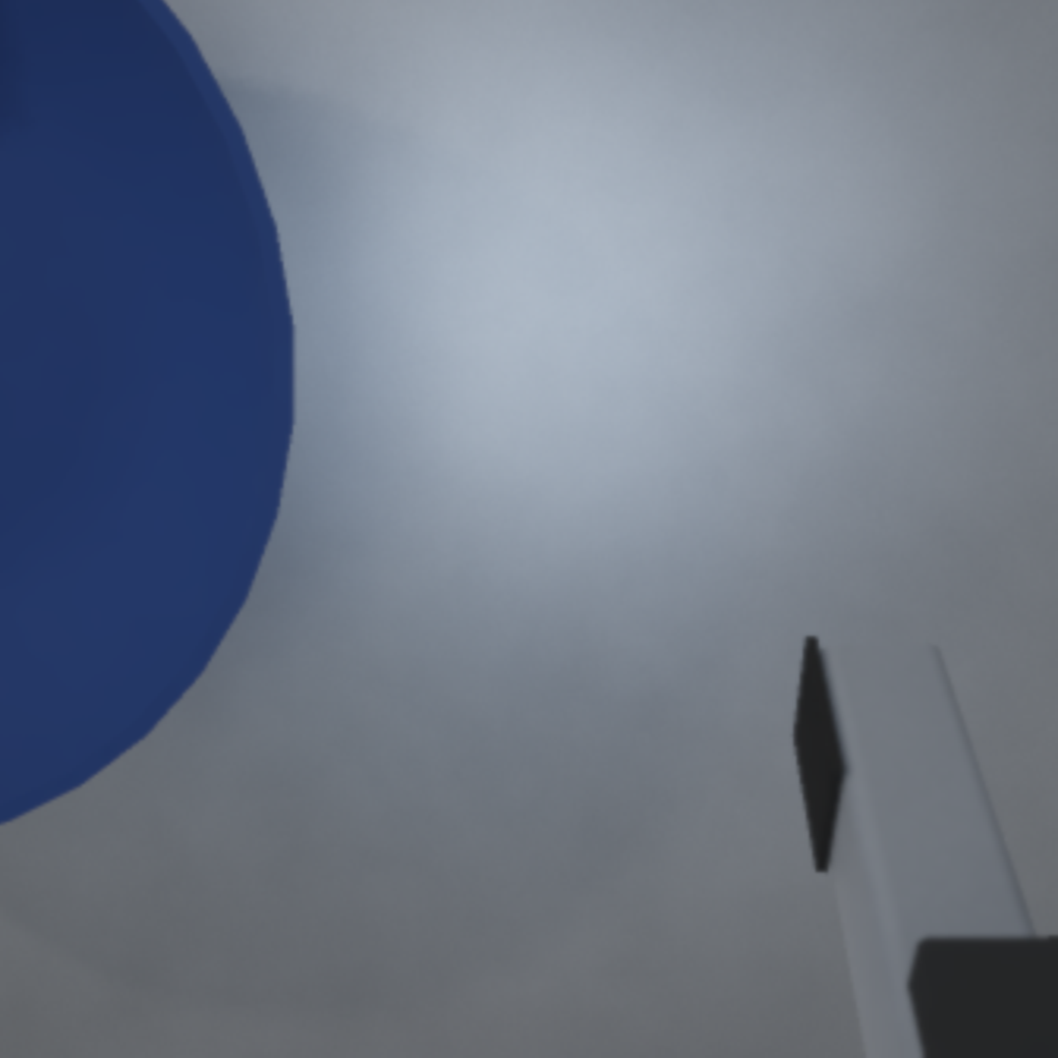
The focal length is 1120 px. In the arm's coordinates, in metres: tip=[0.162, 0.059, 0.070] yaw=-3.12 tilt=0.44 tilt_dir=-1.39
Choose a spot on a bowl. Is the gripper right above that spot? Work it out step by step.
Bowl: pixel (36, 316)
Going straight down, the gripper lands at: (544, 483)
Offset right in the picture ~ -0.091 m
Offset up in the picture ~ 0.030 m
Picture right, in the arm's axes = (cos(yaw), sin(yaw)) = (cos(-3.12), sin(-3.12)) = (-1.000, -0.022)
Picture up, in the arm's axes = (-sin(yaw), cos(yaw)) = (0.022, -1.000)
Move = offset right * picture right + offset up * picture up = -0.091 * (-1.000, -0.022) + 0.030 * (0.022, -1.000) = (0.092, -0.028) m
Target = tip + move = (0.162, 0.059) + (0.092, -0.028) = (0.254, 0.031) m
Distance to move = sqrt(0.092**2 + (-0.028)**2) = 0.096 m
Lined up (within 0.02 m)? 0.096 >= 0.02, so no
